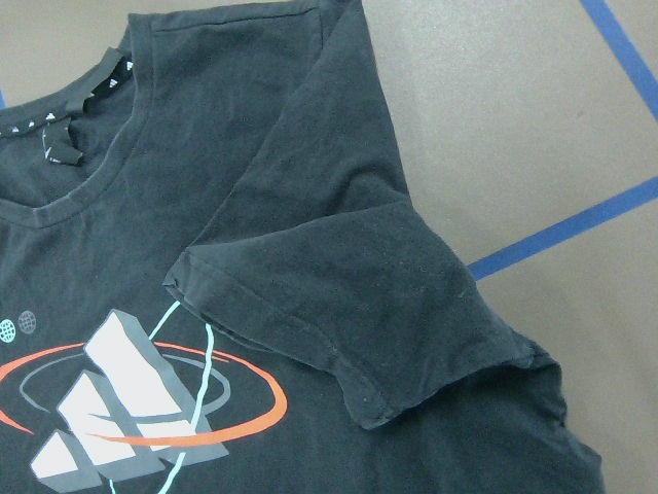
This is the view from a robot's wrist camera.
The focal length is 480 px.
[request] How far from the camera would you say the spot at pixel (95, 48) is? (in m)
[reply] Approximately 0.366 meters.
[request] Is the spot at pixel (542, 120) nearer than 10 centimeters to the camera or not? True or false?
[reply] False.
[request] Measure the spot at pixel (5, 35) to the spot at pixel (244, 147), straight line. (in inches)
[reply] They're about 10.0 inches apart.
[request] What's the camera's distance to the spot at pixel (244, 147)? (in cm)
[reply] I'd say 31.2 centimeters.
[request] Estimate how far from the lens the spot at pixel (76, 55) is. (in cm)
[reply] About 37.1 centimeters from the camera.
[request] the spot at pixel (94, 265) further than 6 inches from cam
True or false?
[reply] True.
